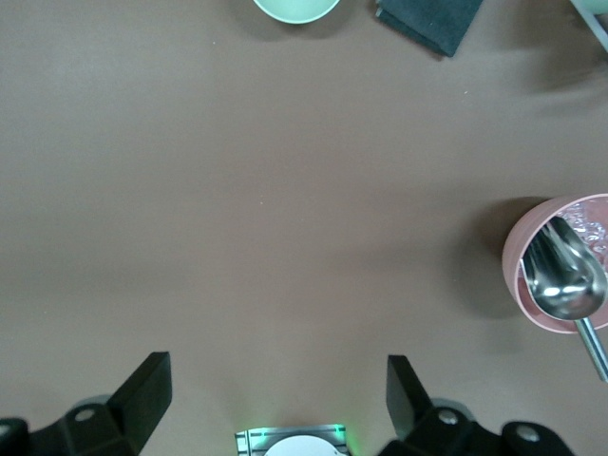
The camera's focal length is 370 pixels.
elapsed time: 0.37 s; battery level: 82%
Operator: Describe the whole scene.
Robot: A plain greyish-beige surface is seen from above, with two black gripper fingers and a green-lit device along the bottom edge. A pink bowl or cup holding some clear, crinkly material sits at the right, with a metal spoon across it. Part of a pale green round item and a dark teal cloth-like item are visible at the top.
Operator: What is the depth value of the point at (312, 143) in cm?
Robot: 49.6 centimetres
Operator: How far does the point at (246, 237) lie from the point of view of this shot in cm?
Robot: 53.0 centimetres
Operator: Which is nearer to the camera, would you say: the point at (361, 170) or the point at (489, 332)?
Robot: the point at (361, 170)
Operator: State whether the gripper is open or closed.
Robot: The gripper is open, with its fingers wide apart.
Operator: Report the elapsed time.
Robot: The elapsed time is 0.37 s.
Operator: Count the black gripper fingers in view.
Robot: There are two black gripper fingers in view.
